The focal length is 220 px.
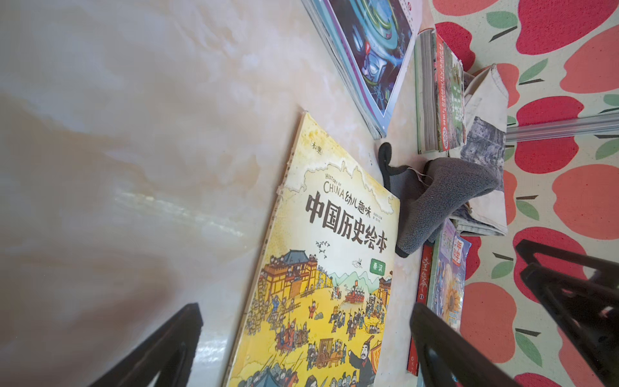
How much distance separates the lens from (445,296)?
40.9 centimetres

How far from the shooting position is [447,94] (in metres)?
0.399

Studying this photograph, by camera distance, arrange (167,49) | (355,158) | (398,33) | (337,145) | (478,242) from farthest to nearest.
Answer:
(478,242), (398,33), (355,158), (337,145), (167,49)

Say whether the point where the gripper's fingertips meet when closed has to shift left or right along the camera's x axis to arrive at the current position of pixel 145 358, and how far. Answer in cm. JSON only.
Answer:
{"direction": "left", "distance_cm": 4.8}

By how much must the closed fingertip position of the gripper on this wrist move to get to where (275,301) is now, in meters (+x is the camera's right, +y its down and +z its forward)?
(-0.021, 0.020, 0.051)

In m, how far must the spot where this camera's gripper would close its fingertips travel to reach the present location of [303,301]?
0.075

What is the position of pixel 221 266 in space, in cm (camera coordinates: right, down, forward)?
(-4.7, 4.0, 12.2)

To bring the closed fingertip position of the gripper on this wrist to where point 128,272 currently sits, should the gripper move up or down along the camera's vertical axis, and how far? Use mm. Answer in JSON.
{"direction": "up", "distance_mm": 17}

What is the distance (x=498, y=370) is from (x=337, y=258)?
5.60 inches

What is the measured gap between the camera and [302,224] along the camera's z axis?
6.56 inches

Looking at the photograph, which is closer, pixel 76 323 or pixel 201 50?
pixel 76 323

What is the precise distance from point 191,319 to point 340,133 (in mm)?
172

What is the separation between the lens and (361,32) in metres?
0.218

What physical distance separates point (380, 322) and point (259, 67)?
0.266 m

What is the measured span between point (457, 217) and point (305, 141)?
47.0cm

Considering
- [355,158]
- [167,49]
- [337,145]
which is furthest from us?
[355,158]

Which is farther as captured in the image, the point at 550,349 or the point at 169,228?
the point at 550,349

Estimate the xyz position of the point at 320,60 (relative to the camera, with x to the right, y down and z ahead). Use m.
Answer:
(0.013, -0.102, 0.181)

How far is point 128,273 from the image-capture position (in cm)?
9.2

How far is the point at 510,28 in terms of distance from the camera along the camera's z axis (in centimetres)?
45.6

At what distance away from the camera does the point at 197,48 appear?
0.111 meters

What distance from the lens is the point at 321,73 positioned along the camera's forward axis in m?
0.181

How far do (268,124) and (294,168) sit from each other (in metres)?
0.035

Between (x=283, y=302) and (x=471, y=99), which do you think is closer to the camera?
(x=283, y=302)

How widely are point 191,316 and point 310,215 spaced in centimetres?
10.3

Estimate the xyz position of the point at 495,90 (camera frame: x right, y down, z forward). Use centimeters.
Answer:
(46.5, -22.9, 52.8)

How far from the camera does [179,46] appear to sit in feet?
0.345
